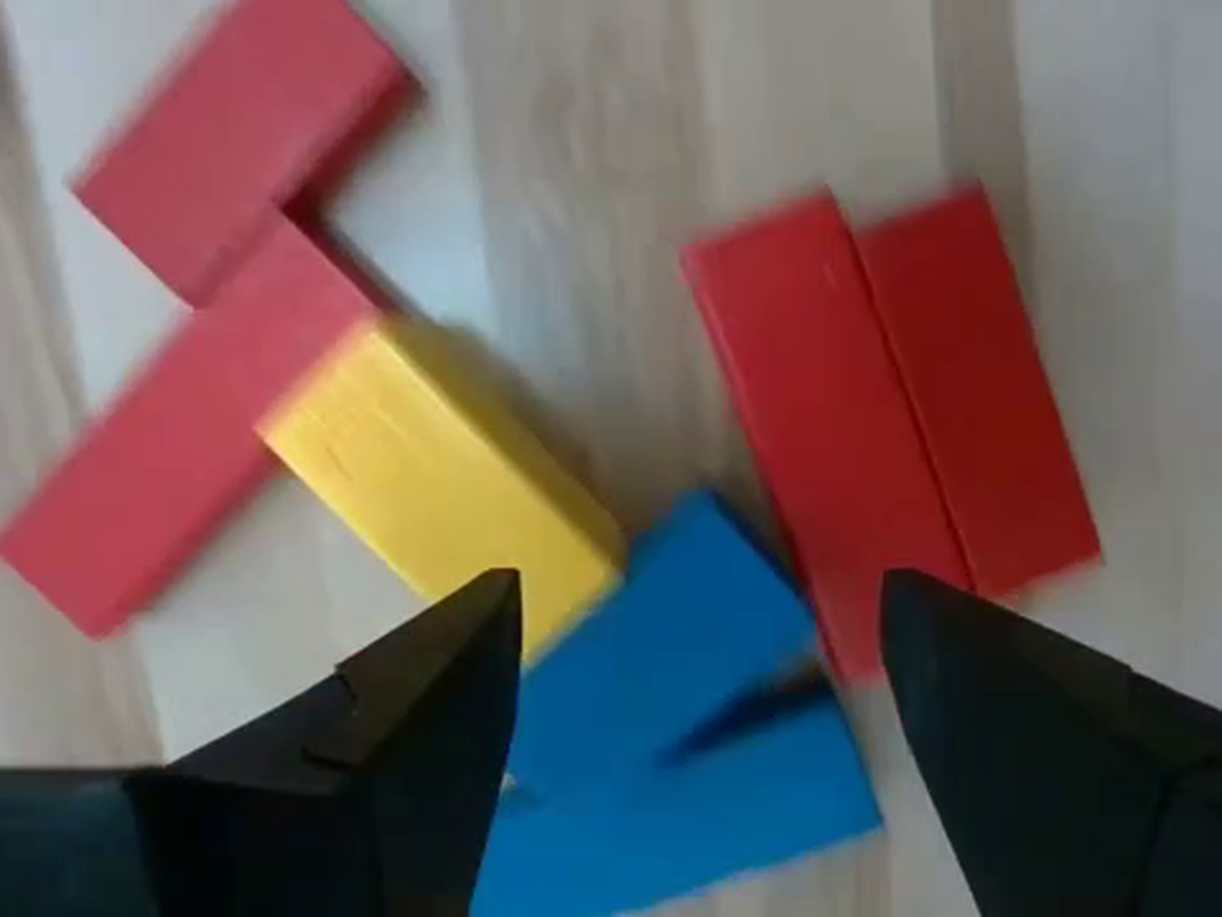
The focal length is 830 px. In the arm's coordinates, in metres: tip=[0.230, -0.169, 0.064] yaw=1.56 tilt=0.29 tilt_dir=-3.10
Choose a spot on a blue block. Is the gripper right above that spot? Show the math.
Blue block: pixel (698, 632)
Where the gripper would land: (680, 563)
Error right in the picture ≈ 0.004 m
Error up in the picture ≈ -0.013 m
Picture right, in the arm's axes = (cos(yaw), sin(yaw)) = (cos(1.56), sin(1.56)) = (0.011, 1.000)
Picture up, in the arm's axes = (-sin(yaw), cos(yaw)) = (-1.000, 0.011)
Move = error right × picture right + error up × picture up = 0.004 × (0.011, 1.000) + (-0.013) × (-1.000, 0.011) = (0.013, 0.004) m
Goal = tip + move = (0.230, -0.169) + (0.013, 0.004) = (0.243, -0.165) m
Length of the move = √(0.013² + 0.004²) = 0.014 m
Lined up (within 0.02 m)? 0.014 < 0.02, so yes
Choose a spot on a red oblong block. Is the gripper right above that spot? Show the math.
Red oblong block: pixel (171, 459)
Where the gripper would land: (680, 563)
Error right in the picture ≈ -0.094 m
Error up in the picture ≈ 0.018 m
Picture right, in the arm's axes = (cos(yaw), sin(yaw)) = (cos(1.56), sin(1.56)) = (0.011, 1.000)
Picture up, in the arm's axes = (-sin(yaw), cos(yaw)) = (-1.000, 0.011)
Move = error right × picture right + error up × picture up = -0.094 × (0.011, 1.000) + 0.018 × (-1.000, 0.011) = (-0.019, -0.094) m
Goal = tip + move = (0.230, -0.169) + (-0.019, -0.094) = (0.211, -0.263) m
Length of the move = √((-0.019)² + (-0.094)²) = 0.096 m
Lined up (within 0.02 m)? 0.096 ≥ 0.02, so no
